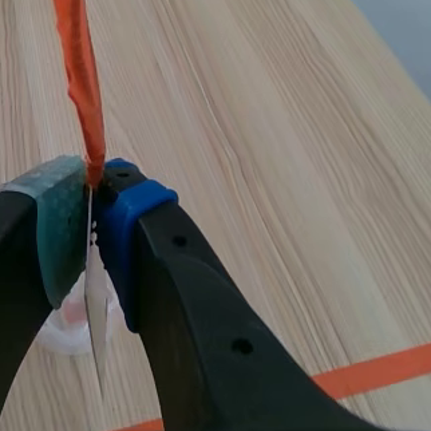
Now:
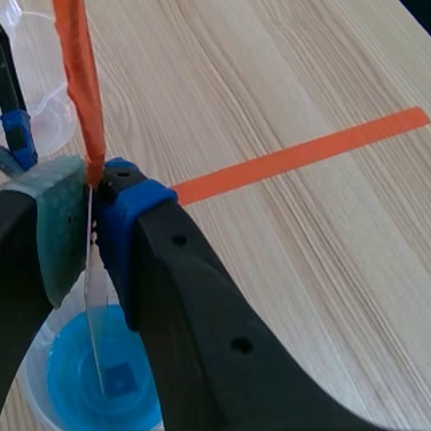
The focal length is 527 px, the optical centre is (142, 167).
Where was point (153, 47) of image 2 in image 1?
[211, 219]
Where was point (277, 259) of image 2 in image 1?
out of view
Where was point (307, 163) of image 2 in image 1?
[378, 387]
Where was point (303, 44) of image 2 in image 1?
[377, 229]
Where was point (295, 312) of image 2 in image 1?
out of view
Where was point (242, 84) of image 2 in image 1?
[308, 275]
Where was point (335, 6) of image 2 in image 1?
[415, 182]
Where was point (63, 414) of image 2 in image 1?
out of view
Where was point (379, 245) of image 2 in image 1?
out of view
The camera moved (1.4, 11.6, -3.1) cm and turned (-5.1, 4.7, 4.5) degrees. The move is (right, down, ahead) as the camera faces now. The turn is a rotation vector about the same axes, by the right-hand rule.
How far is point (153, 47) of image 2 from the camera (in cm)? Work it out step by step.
Same point in image 1: (211, 219)
Lens distortion: small
With the camera's turn undone = (211, 219) rotated by (5.1, -4.7, -4.5) degrees = (169, 168)
Parallax in y = 168 - 47 = 121 px
Pixels from centre = 168 - 167 = 1 px
Depth = (focal length · move down - pixels from centre · move ahead) / parallax = (527 · 11.6 - 1 · (-3.1)) / 121 = (6113.2 - (-3.1)) / 121 = 6116.3 / 121 = 50.5 cm
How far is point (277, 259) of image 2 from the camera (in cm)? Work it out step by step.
Same point in image 1: out of view, so can't triangulate
Depth ≈ 39.4 cm
